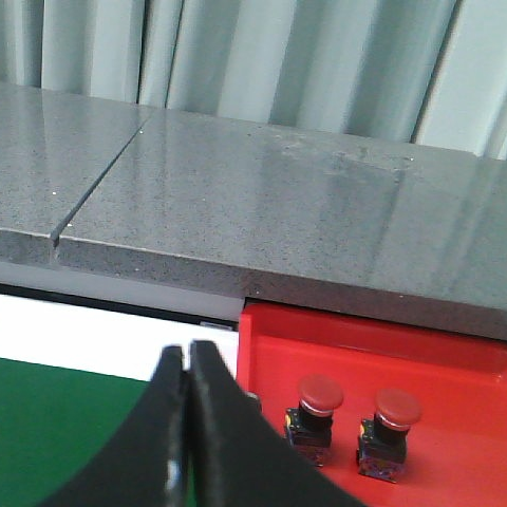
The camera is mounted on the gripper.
(1) Let's figure out how wide the red button at pixel (320, 391) is.
A: 22 mm
B: 36 mm
Solution: B: 36 mm
(2) Based on this photo, what's the distance between the red button at pixel (320, 391) and the red tray at pixel (466, 459)?
A: 358 mm
B: 172 mm
C: 741 mm
Solution: B: 172 mm
